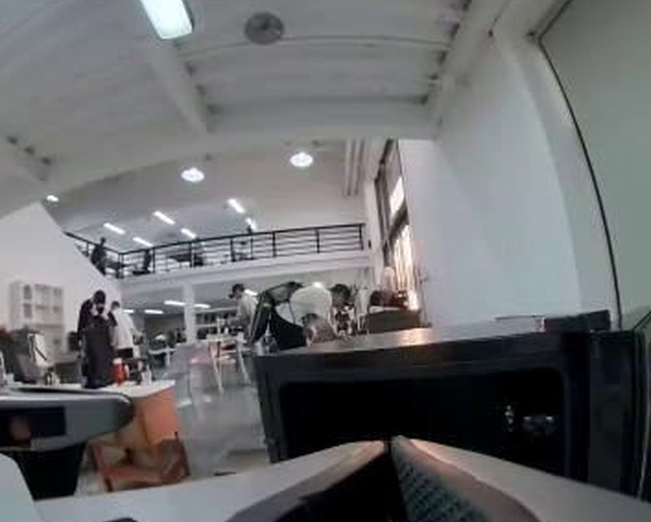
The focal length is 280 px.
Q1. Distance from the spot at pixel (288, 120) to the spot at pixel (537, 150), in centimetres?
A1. approx. 200.2 cm

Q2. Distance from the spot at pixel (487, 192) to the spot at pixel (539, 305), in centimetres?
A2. approx. 89.6 cm

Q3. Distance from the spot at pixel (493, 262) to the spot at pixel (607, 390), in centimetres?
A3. approx. 181.6 cm

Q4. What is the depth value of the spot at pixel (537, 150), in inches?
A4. approx. 46.9 in

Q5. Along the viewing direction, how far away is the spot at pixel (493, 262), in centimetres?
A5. approx. 170.5 cm

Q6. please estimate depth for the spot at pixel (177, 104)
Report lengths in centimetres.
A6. approx. 203.9 cm

